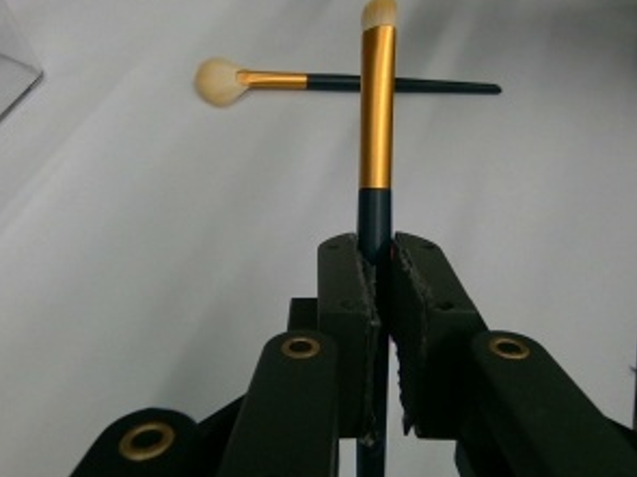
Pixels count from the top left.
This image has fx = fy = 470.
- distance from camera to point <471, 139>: 0.242 m
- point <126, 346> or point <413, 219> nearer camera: point <126, 346>
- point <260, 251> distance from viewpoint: 0.202 m
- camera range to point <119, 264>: 0.194 m
